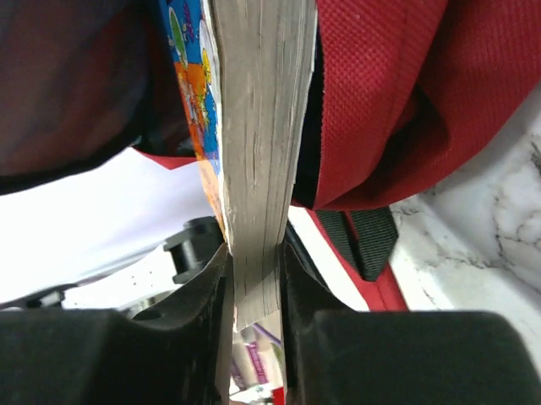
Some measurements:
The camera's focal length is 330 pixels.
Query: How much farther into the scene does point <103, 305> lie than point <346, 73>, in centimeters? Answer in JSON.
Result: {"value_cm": 39.4}
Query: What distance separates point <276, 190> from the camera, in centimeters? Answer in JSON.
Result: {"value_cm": 10.8}
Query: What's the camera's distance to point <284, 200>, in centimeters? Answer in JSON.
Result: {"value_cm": 11.3}
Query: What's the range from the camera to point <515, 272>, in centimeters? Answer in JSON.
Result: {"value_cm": 10.9}
